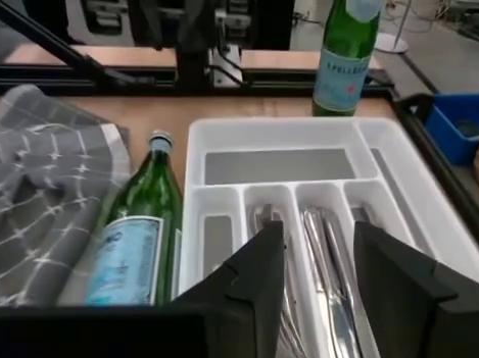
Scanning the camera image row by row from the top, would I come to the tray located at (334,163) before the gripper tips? Yes.
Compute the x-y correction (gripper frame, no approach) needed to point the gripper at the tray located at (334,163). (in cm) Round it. To center the tray located at (334,163) on the tool axis, the gripper moves 6 cm right and 9 cm down.
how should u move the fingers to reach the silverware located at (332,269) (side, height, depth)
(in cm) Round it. 4 cm right, 16 cm down and 21 cm forward to reach the silverware located at (332,269).
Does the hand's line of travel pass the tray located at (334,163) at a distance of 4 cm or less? No.
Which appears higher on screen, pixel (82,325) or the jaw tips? In the camera image, the jaw tips appear higher than pixel (82,325).
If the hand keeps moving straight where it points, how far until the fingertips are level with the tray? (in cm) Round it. 38 cm ahead.
